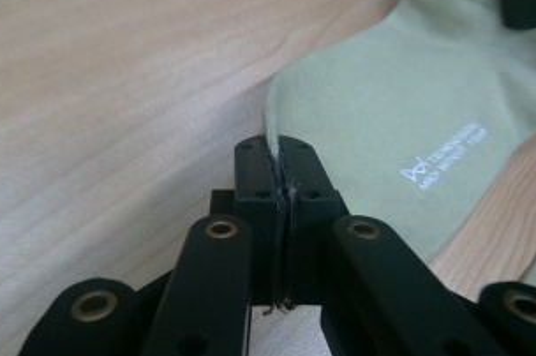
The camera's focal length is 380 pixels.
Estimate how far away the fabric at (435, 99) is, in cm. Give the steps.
Actual span ~ 7.7 cm
Edge pixels: (372, 28), (499, 170)
Span in the image = sqrt((499 - 372)**2 + (170 - 28)**2) = 191 px
Distance from the camera = focal length * actual span / span in the image = 380 * 7.7 / 191 = 15.3 cm
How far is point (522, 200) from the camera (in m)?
0.149
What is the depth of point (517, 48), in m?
0.173
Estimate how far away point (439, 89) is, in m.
0.159
